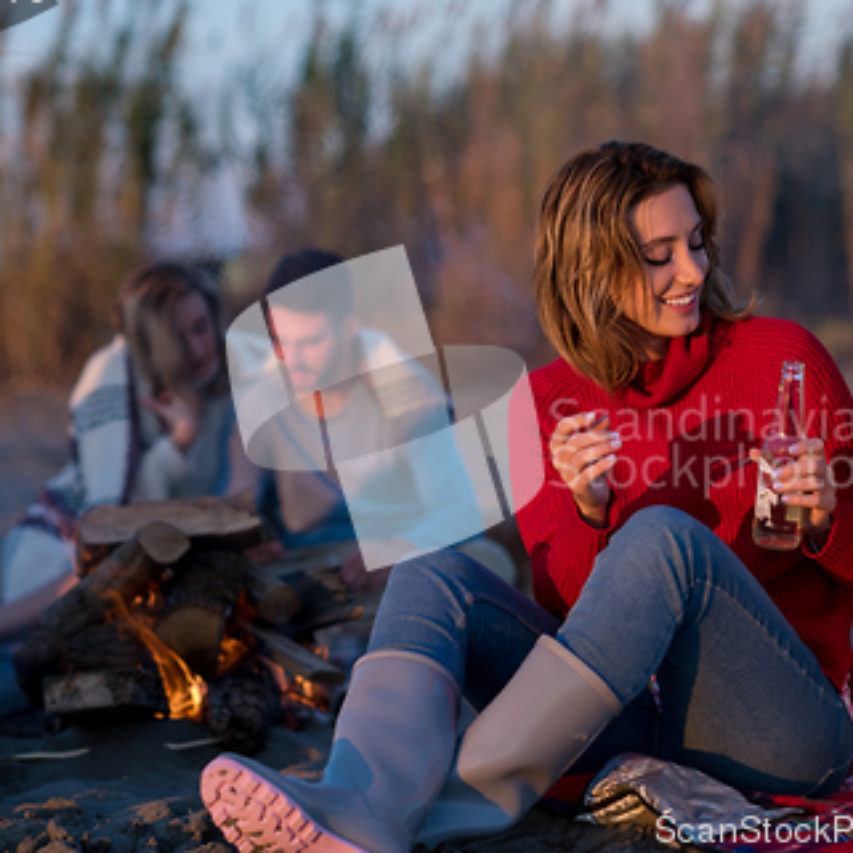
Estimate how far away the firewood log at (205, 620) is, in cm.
321.9
